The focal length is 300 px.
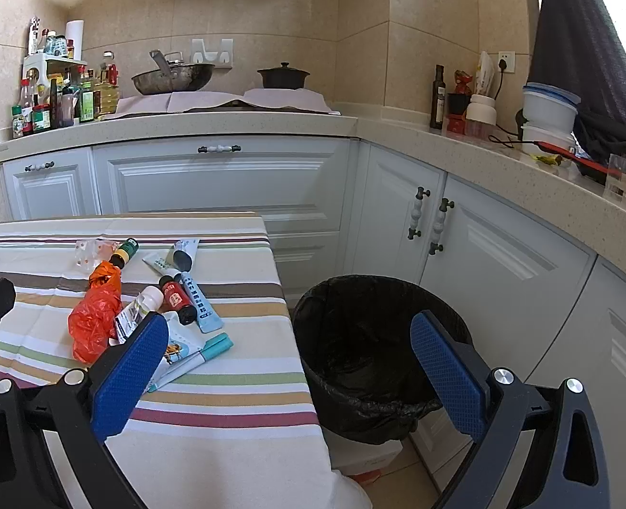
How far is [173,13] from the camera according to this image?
2.846ft

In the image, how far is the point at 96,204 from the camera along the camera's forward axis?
0.707m

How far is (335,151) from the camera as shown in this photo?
0.850 m

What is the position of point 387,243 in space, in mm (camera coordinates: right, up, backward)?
(199, 26, -768)

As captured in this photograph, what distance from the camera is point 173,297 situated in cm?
27.8

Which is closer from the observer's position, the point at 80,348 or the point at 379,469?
the point at 80,348

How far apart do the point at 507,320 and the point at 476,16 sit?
1.183m

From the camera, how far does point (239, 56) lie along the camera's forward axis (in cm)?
107.0

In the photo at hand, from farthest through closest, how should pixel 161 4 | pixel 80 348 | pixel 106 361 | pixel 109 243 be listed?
pixel 161 4 → pixel 109 243 → pixel 80 348 → pixel 106 361

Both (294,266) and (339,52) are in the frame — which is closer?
(294,266)

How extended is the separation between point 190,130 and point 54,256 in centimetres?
50.1

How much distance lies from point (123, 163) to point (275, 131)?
45.1 cm

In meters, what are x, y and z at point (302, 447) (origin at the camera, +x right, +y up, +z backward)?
(-0.005, -0.139, -0.179)

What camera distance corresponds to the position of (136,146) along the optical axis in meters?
0.673

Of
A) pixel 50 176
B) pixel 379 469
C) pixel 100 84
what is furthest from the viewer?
pixel 100 84

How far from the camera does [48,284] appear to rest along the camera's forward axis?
277 millimetres

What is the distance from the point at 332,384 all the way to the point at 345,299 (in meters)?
0.165

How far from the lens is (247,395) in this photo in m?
0.214

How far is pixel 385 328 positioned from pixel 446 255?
192 mm

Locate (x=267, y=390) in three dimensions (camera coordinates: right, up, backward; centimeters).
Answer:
(-3.5, -11.1, -22.2)

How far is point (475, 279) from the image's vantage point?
1.571 ft

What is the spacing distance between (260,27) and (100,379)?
143.5cm

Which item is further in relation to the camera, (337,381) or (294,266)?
(294,266)
